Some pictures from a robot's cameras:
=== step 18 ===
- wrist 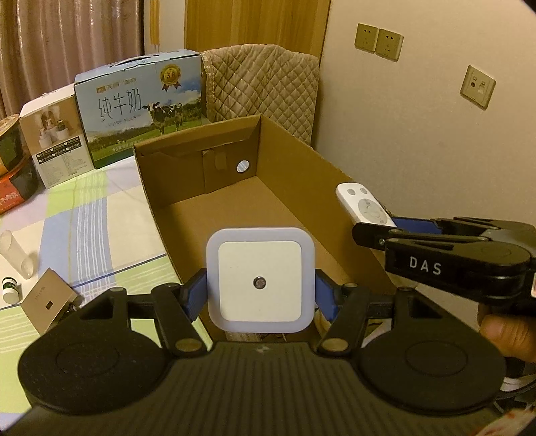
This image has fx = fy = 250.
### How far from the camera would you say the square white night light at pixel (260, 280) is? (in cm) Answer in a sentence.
It's roughly 13.7 cm from the lens.

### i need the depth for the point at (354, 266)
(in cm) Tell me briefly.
32.3 cm, roughly.

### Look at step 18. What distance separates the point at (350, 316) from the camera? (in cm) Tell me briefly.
Roughly 7.4 cm.

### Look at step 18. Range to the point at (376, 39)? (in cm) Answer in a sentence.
It's roughly 57.3 cm from the lens.

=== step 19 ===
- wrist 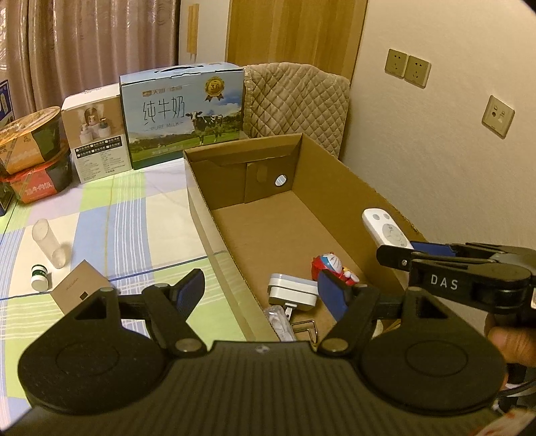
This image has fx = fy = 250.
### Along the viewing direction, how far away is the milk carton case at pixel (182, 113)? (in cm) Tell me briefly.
Maybe 49.4 cm.

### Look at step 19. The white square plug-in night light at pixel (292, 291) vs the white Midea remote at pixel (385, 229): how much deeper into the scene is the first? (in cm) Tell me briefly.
Around 6.2 cm, I think.

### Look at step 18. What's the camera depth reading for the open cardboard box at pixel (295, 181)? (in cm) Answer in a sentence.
It's roughly 37.9 cm from the lens.

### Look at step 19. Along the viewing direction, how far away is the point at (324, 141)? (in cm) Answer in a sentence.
I'd say 85.6 cm.

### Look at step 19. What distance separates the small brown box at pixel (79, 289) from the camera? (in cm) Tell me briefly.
Roughly 27.4 cm from the viewpoint.

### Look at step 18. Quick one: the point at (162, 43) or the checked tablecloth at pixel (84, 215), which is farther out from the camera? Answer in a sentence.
That would be the point at (162, 43).

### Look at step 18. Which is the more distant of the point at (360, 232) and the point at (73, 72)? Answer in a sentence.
The point at (73, 72), it's more distant.

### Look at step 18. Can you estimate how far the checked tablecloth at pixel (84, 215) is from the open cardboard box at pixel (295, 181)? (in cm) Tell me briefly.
Best guess: 37.7 cm.

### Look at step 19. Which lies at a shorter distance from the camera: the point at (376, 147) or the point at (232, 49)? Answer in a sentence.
The point at (232, 49) is nearer.

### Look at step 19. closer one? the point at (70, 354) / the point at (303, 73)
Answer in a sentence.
The nearer one is the point at (70, 354).

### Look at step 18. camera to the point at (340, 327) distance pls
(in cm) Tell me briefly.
6.9 cm, roughly.

